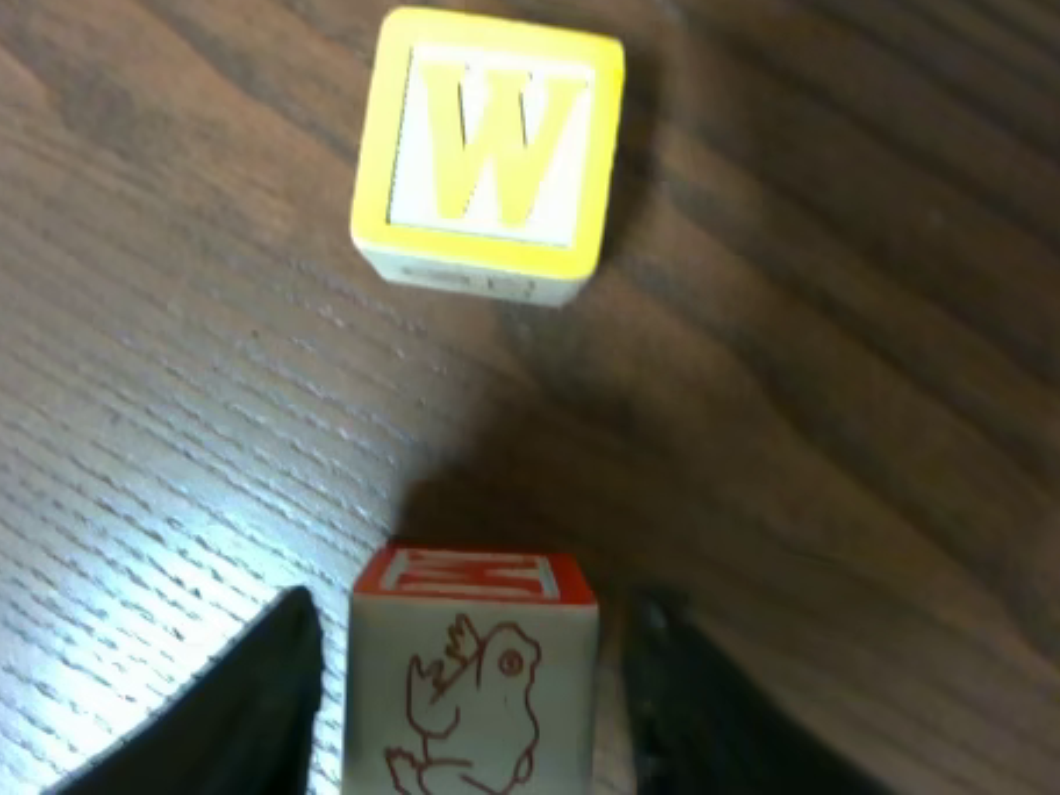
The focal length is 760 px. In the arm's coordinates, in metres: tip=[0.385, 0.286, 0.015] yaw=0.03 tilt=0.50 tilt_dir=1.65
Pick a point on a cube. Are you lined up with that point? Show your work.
Cube: pixel (493, 101)
Going straight down, the gripper lands at: (456, 650)
Offset right in the picture ≈ 0.005 m
Offset up in the picture ≈ 0.066 m
Picture right, in the arm's axes = (cos(yaw), sin(yaw)) = (cos(0.03), sin(0.03)) = (1.000, 0.030)
Picture up, in the arm's axes = (-sin(yaw), cos(yaw)) = (-0.030, 1.000)
Move = offset right · picture right + offset up · picture up = 0.005 · (1.000, 0.030) + 0.066 · (-0.030, 1.000) = (0.003, 0.066) m
Target = tip + move = (0.385, 0.286) + (0.003, 0.066) = (0.388, 0.352) m
Distance to move = √(0.003² + 0.066²) = 0.066 m
Lined up (within 0.02 m)? 0.066 ≥ 0.02, so no
